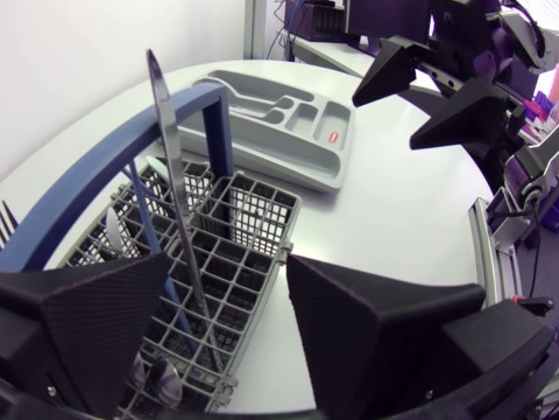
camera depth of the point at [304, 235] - 13.6 in.
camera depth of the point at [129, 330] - 2.6 in.
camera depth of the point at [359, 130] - 21.6 in.
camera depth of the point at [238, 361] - 5.3 in.
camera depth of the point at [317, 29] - 41.9 in.
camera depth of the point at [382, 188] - 16.8 in.
